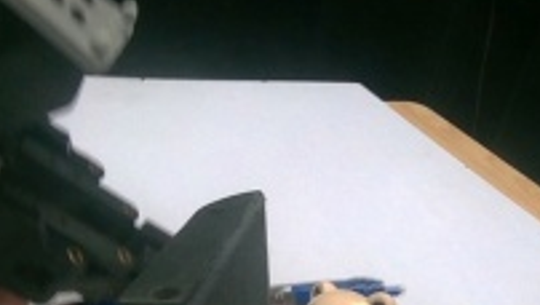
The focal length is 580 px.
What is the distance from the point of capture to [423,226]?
1.385ft

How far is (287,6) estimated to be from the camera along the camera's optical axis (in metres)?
1.24

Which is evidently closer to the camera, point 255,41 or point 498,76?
point 255,41

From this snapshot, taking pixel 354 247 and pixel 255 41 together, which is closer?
pixel 354 247

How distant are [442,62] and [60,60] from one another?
1391 millimetres

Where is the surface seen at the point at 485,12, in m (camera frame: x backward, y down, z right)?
(-1.430, -0.358, 0.545)

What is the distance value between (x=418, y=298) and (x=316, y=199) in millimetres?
117

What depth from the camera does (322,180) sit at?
1.510 ft

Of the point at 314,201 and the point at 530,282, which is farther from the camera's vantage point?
the point at 314,201

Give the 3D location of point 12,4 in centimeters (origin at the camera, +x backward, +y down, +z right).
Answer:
(-16.8, -3.8, -6.5)

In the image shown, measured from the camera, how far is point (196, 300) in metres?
0.07

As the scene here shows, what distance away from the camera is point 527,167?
1.48m

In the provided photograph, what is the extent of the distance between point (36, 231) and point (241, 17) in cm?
105.5

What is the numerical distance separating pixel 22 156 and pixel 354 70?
1.23 m

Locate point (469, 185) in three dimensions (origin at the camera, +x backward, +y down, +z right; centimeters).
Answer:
(-49.7, 2.9, 17.7)

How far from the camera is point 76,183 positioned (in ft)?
0.75

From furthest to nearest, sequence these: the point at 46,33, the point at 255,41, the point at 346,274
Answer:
1. the point at 255,41
2. the point at 346,274
3. the point at 46,33

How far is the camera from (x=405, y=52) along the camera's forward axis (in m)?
1.44

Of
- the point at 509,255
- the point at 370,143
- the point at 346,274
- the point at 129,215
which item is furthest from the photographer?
the point at 370,143

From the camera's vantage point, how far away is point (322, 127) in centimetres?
55.3

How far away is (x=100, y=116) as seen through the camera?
1.591ft

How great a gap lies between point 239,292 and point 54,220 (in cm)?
12.1

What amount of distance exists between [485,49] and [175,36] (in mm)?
799
